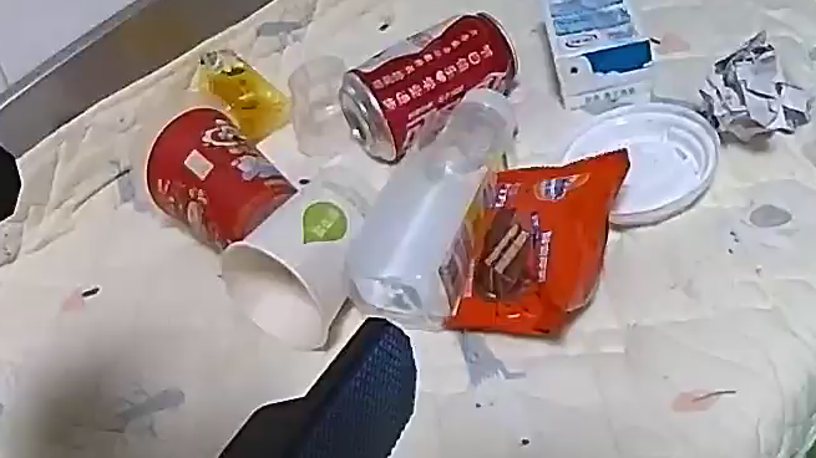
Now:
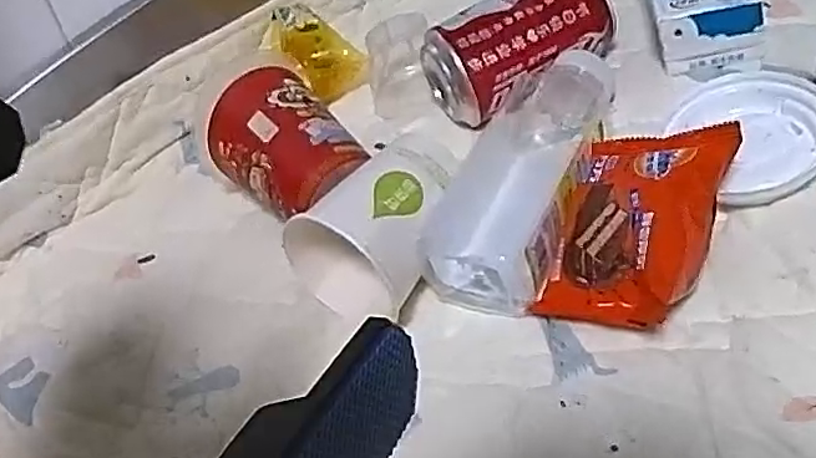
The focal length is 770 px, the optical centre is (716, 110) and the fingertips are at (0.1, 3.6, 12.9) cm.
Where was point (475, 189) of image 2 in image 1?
[393, 217]
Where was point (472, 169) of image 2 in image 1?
[390, 199]
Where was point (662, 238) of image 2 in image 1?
[560, 254]
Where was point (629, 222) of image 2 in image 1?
[531, 241]
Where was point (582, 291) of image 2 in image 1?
[491, 305]
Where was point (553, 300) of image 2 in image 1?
[466, 314]
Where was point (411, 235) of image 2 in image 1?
[337, 259]
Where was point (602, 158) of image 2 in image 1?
[505, 185]
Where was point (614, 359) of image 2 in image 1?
[522, 364]
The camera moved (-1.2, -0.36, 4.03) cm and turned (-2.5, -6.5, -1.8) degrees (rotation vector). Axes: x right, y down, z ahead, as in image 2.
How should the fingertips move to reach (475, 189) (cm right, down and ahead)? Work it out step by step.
In image 1: (393, 217)
Lens distortion: too large to triangulate
Estimated depth ≈ 34.8 cm
Right of the camera ≈ -11.3 cm
Down from the camera ≈ 3.7 cm
From the fingertips = (right, down, depth) - fingertips = (-11.3, 3.7, 34.8) - (0.1, 3.6, 12.9) = (-11.4, 0.1, 21.9) cm
If I closed now, would that point be between the fingertips? no
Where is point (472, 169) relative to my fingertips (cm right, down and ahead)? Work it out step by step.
In image 1: (390, 199)
Lens distortion: too large to triangulate
Estimated depth ≈ 35.9 cm
Right of the camera ≈ -11.8 cm
Down from the camera ≈ 2.9 cm
From the fingertips = (right, down, depth) - fingertips = (-11.8, 2.9, 35.9) - (0.1, 3.6, 12.9) = (-11.9, -0.7, 23.0) cm
If I closed now, would that point be between the fingertips? no
